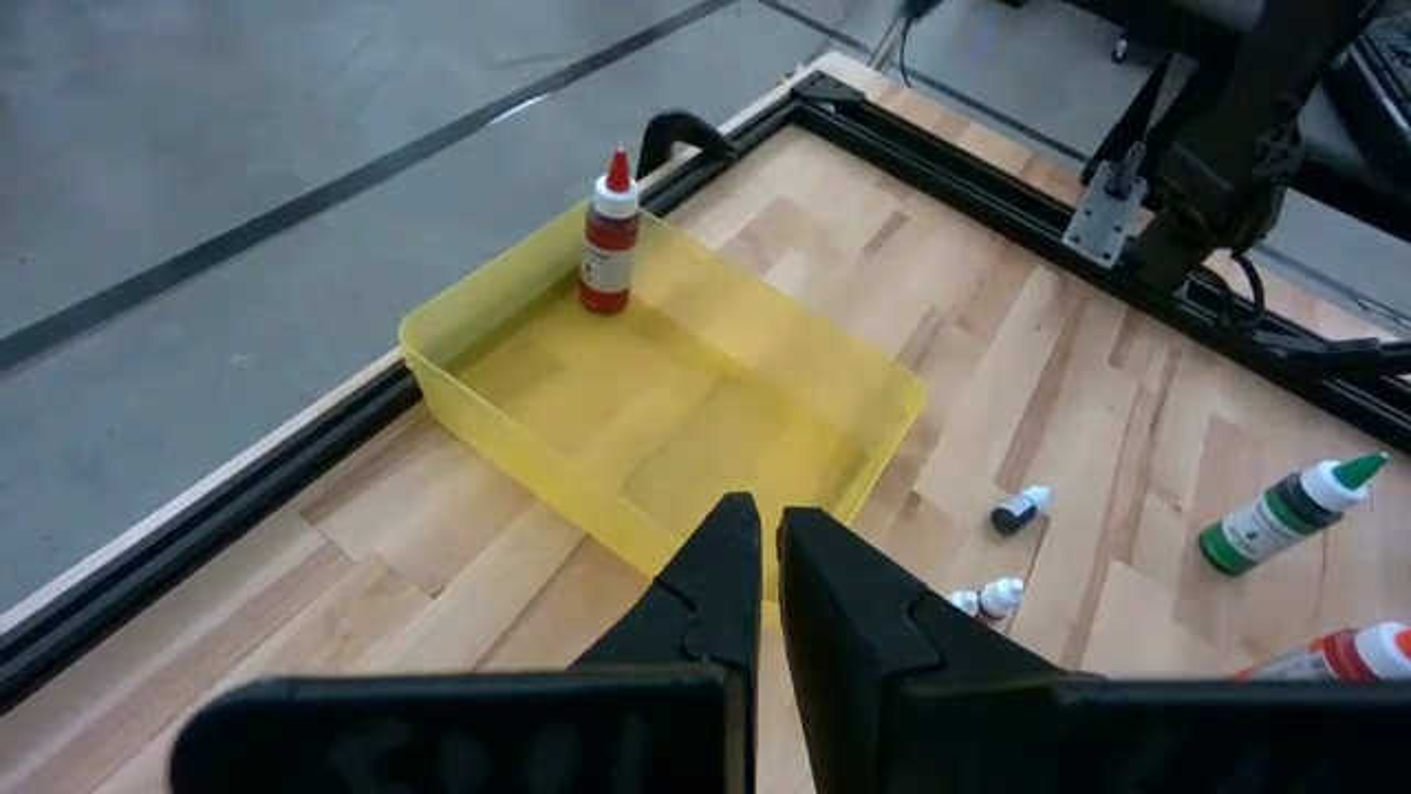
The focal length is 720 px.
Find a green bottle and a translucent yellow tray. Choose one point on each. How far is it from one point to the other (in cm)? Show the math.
Green bottle: pixel (1310, 497), depth ≈ 41.5 cm
Translucent yellow tray: pixel (693, 398), depth ≈ 47.2 cm
Offset across the image ≈ 36.9 cm
Depth offset = 47.2 - 41.5 = 5.7 cm
Total distance = sqrt(offset across the image^2 + depth offset^2) = sqrt(36.9^2 + 5.7^2) = 37.3 cm
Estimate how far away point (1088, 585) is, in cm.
44.4
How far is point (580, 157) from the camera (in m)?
2.035
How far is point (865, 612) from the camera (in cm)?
7.0
